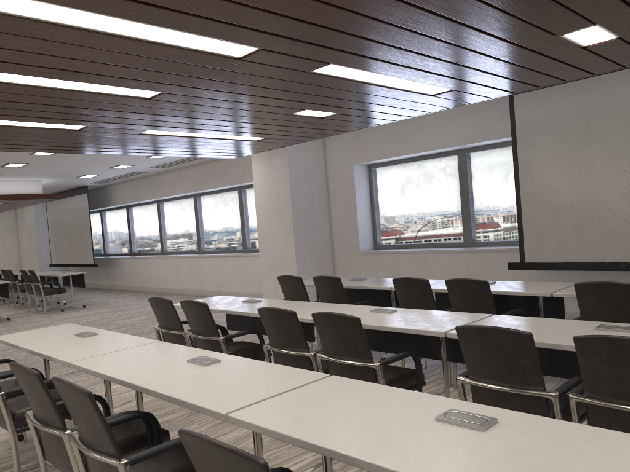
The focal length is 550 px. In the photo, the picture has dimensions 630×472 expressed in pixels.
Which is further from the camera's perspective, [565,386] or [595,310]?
[595,310]

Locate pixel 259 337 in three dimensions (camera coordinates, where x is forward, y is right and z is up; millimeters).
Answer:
(4407, -445, -816)

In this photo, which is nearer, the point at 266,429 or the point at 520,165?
the point at 266,429

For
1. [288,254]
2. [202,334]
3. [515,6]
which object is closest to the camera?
[515,6]

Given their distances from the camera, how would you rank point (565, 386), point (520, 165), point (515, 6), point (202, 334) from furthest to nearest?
point (520, 165) > point (202, 334) > point (515, 6) > point (565, 386)

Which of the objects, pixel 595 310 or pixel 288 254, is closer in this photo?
pixel 595 310

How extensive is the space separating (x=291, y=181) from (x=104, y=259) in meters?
9.25

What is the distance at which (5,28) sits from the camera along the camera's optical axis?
250cm

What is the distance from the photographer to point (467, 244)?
792 cm

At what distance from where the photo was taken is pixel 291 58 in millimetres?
3303

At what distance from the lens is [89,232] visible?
584 inches

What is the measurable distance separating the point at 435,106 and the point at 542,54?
59.8 inches

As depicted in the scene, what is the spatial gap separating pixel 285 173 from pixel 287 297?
10.9 ft

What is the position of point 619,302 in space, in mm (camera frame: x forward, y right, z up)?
(3486, 1948, -425)

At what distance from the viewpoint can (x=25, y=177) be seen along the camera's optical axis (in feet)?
38.8

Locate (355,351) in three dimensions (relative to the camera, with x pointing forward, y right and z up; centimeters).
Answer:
(315, 23, -66)

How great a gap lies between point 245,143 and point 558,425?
535cm

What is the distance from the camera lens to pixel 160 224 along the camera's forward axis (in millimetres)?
14105

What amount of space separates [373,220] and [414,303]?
4531 millimetres

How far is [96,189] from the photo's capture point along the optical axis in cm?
1582

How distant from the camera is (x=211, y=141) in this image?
613cm

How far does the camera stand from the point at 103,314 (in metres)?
10.6

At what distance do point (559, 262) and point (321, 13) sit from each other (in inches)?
178
